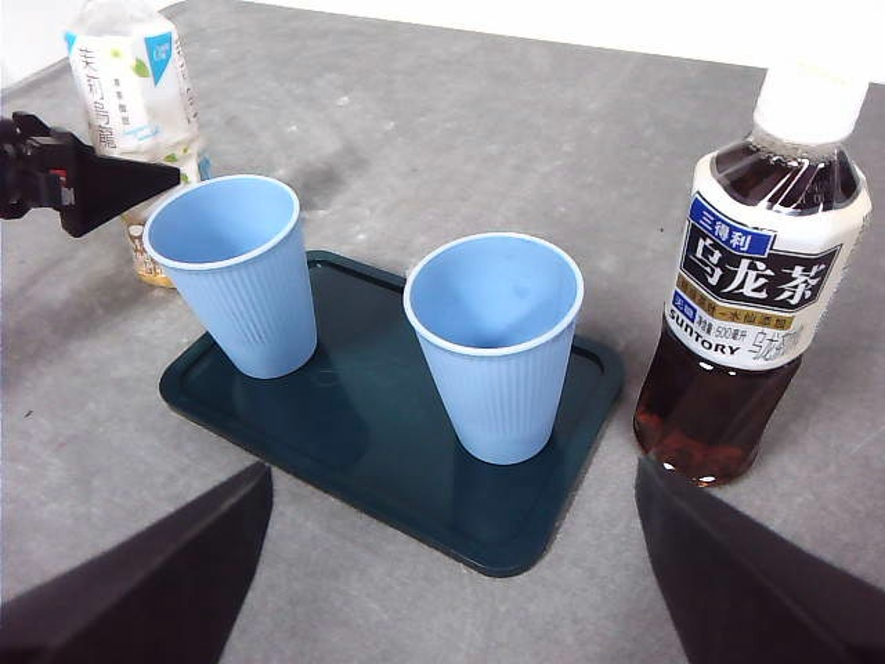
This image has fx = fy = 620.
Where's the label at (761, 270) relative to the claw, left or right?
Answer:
right
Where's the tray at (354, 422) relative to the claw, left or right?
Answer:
left
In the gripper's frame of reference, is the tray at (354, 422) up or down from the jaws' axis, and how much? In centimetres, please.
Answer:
11.1 centimetres down
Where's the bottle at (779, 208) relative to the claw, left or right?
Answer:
right
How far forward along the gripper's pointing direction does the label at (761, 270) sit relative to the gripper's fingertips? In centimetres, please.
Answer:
roughly 11.1 centimetres
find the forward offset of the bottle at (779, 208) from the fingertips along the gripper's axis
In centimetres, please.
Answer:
roughly 10.8 centimetres
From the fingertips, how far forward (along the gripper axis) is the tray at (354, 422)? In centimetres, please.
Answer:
roughly 21.8 centimetres
